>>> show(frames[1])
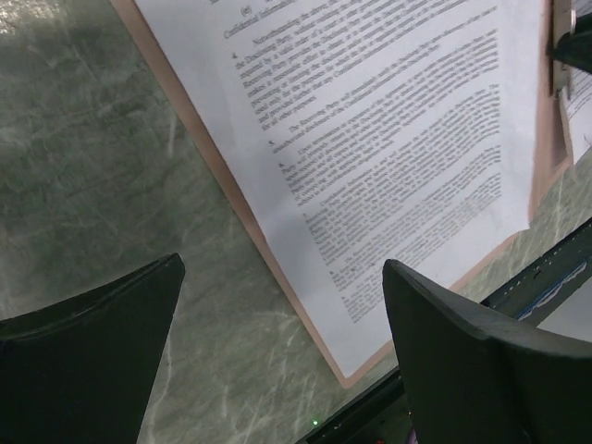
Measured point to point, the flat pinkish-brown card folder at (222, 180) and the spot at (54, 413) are 117 mm apart.
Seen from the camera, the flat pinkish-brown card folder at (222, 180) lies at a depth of 174 mm.
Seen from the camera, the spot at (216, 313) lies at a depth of 200 mm.
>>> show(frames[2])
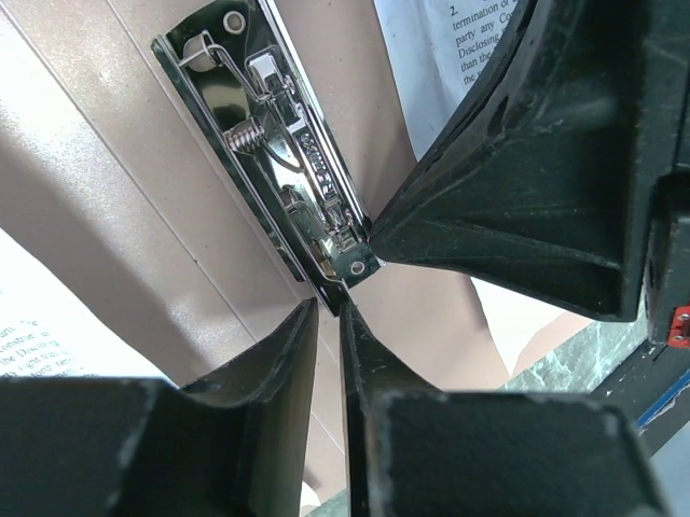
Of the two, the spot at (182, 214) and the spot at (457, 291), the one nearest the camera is the spot at (182, 214).
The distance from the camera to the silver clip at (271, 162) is 127 mm.
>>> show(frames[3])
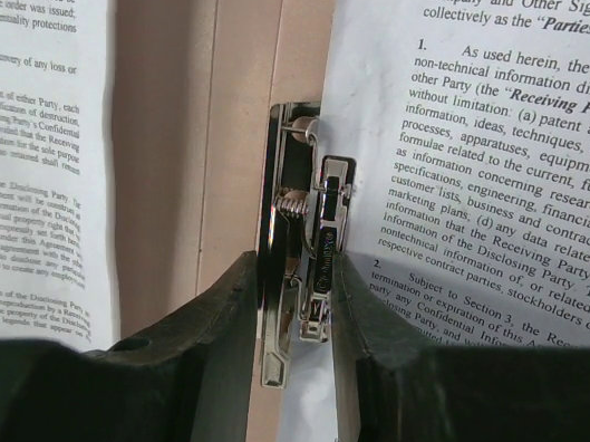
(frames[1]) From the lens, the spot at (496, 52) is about 245 mm away.
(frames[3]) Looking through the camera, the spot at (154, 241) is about 168 mm away.
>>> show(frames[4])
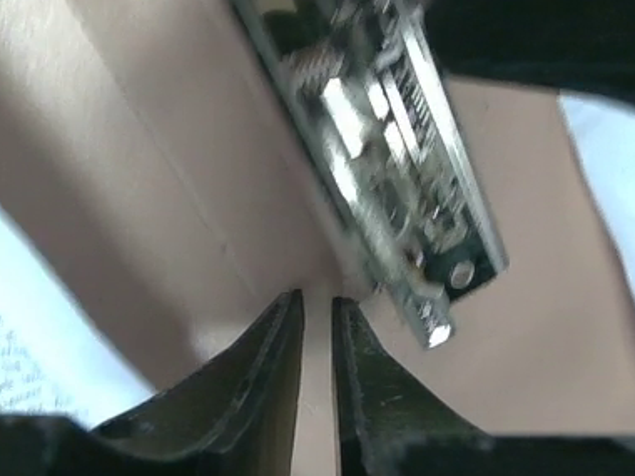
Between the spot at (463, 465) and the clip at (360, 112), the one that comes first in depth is the spot at (463, 465).
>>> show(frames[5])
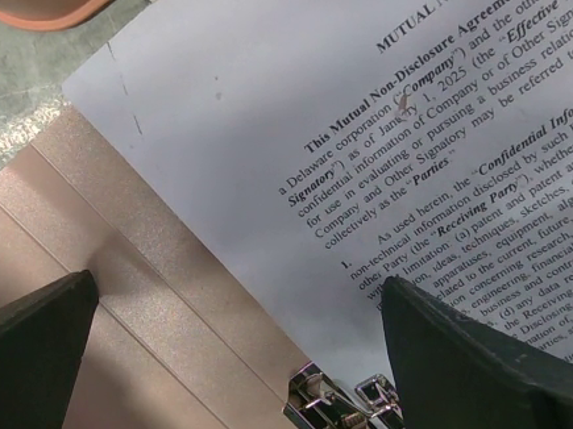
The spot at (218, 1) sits 124 mm from the camera.
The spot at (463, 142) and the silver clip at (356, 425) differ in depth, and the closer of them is the spot at (463, 142).
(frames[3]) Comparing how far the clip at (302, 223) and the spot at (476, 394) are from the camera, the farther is the clip at (302, 223).
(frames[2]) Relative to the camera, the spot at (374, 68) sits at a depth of 128 mm.
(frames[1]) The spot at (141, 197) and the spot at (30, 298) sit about 60 mm from each other.
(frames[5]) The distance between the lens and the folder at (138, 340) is 155 mm.
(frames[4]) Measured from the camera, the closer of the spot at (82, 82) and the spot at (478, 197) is the spot at (82, 82).
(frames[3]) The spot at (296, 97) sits 139 mm from the camera.
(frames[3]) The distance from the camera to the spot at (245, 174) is 153 mm.
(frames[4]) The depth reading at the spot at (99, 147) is 129 mm.
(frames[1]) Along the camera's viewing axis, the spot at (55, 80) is 126 mm out.
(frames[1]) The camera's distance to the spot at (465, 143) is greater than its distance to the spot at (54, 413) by 190 mm.
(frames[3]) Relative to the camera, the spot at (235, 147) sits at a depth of 151 mm.
